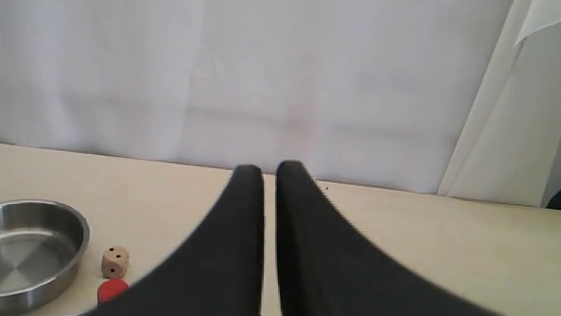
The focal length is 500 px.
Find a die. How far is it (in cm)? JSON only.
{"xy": [115, 256], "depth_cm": 64.7}
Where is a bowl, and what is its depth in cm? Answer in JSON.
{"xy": [7, 258], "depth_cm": 66.1}
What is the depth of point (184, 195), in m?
0.836
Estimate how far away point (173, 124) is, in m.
0.902
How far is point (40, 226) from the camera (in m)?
0.711
